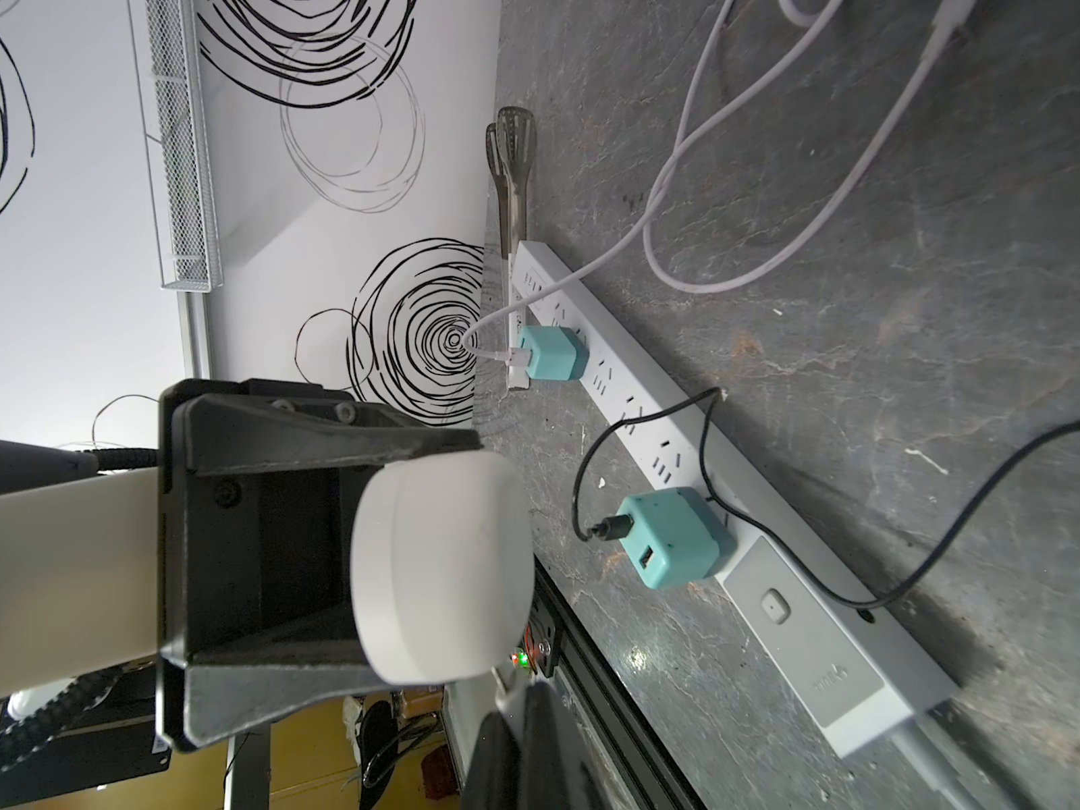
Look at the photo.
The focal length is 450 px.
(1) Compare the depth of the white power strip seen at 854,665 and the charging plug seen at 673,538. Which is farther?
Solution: charging plug
